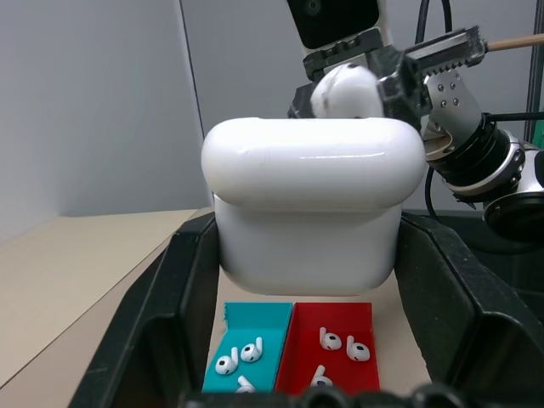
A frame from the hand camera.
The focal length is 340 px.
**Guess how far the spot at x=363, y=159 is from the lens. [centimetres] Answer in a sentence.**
Relative to the camera, the spot at x=363, y=159 sits at a depth of 7.1 centimetres.

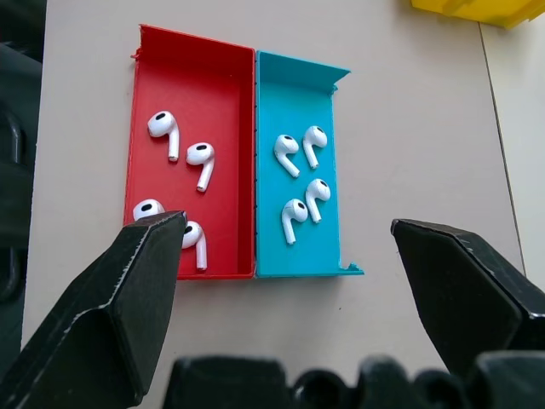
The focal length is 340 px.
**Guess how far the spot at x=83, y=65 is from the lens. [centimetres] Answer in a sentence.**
Relative to the camera, the spot at x=83, y=65 sits at a depth of 21.1 centimetres.

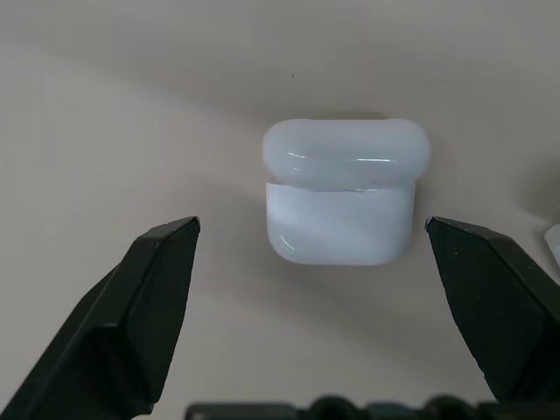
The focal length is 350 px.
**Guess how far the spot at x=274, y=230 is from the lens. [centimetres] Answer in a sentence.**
Relative to the camera, the spot at x=274, y=230 sits at a depth of 11.1 centimetres.

